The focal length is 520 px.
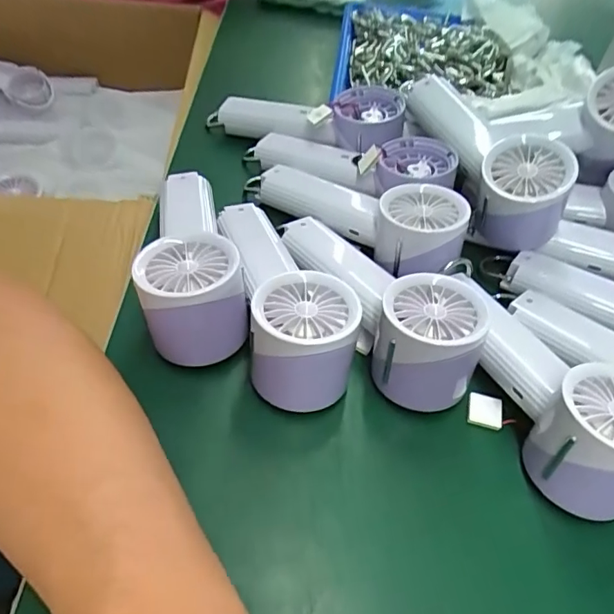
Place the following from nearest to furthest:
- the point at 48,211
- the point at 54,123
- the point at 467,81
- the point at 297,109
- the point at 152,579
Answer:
the point at 152,579 < the point at 48,211 < the point at 297,109 < the point at 467,81 < the point at 54,123

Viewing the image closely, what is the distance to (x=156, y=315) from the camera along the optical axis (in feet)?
0.969

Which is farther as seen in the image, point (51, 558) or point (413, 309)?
point (413, 309)

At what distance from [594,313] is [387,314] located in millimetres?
167

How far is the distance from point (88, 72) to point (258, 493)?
0.783m

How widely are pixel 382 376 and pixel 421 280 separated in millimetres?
64

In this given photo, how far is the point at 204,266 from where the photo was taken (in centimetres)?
31.0

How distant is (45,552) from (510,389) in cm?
25.3

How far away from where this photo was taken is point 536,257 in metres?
0.397

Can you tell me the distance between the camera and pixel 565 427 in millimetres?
266

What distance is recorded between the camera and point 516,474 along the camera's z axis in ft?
1.002

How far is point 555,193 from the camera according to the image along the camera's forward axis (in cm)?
35.2

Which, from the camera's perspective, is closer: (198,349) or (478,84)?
(198,349)

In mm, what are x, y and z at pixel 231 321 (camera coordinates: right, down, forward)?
(-46, 9, 310)

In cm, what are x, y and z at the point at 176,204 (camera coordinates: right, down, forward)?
(-11.2, -8.8, 44.4)

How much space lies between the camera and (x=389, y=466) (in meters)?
0.312

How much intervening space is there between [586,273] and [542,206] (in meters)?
0.074

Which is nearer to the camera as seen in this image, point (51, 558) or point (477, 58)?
point (51, 558)

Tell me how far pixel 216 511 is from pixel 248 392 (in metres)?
0.071

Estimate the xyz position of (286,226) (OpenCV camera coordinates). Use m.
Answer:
(-0.016, -0.061, 0.393)

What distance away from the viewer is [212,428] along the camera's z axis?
1.026 ft

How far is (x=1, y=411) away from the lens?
8.99 inches

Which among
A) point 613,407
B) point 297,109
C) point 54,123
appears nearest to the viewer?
point 613,407
